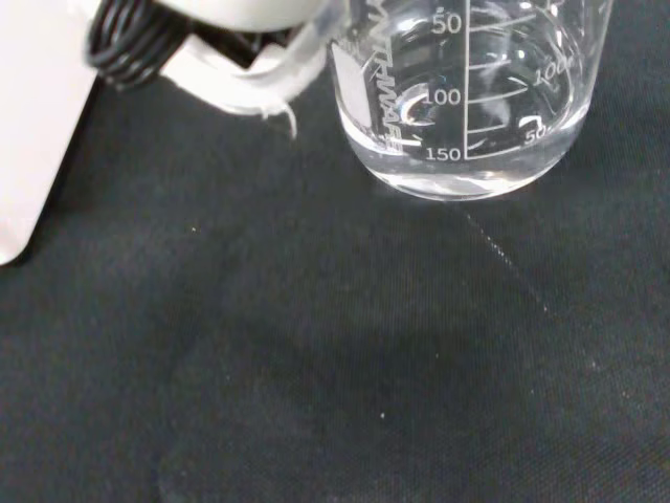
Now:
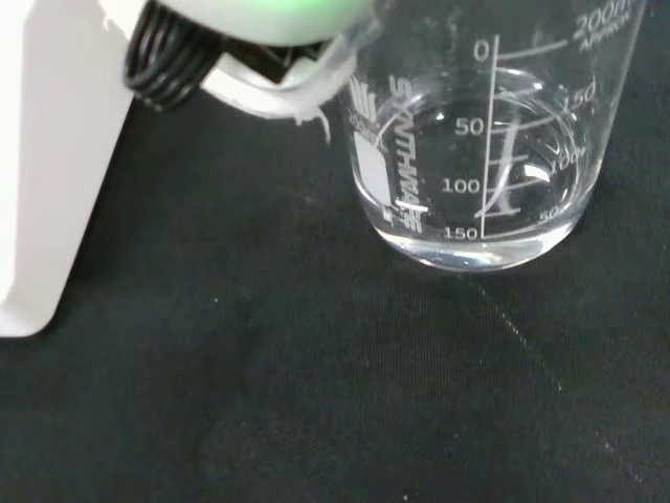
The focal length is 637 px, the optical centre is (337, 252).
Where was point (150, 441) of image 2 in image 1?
[122, 365]
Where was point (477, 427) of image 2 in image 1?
[459, 347]
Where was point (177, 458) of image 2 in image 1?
[149, 381]
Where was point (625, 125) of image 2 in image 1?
[620, 53]
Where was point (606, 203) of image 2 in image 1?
[598, 129]
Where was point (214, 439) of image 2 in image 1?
[187, 362]
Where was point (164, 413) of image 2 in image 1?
[138, 338]
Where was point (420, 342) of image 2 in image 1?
[402, 266]
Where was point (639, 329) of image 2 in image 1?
[629, 250]
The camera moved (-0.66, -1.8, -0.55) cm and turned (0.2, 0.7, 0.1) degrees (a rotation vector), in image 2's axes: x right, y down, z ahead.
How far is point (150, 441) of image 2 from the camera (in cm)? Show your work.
Same point in image 1: (122, 365)
Lens distortion: small
Without the rotation = (122, 365) rotated by (-0.2, -0.7, -0.1) degrees = (113, 368)
Disparity in y = 368 - 441 = -73 px
Pixels from centre = 368 - 252 = 116 px
Depth = (focal length * move down - pixels from centre * move ahead) / disparity = (637 * (-1.8) - 116 * (-0.55)) / (-73) = (-1146.6 - (-63.8)) / (-73) = -1082.8 / (-73) = 14.8 cm
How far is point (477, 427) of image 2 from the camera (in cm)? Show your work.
Same point in image 1: (459, 347)
Lens distortion: small
Without the rotation = (459, 347) rotated by (-0.2, -0.7, -0.1) degrees = (451, 349)
Disparity in y = 349 - 427 = -78 px
Pixels from centre = 349 - 252 = 97 px
Depth = (focal length * move down - pixels from centre * move ahead) / disparity = (637 * (-1.8) - 97 * (-0.55)) / (-78) = (-1146.6 - (-53.35)) / (-78) = -1093.25 / (-78) = 14.0 cm
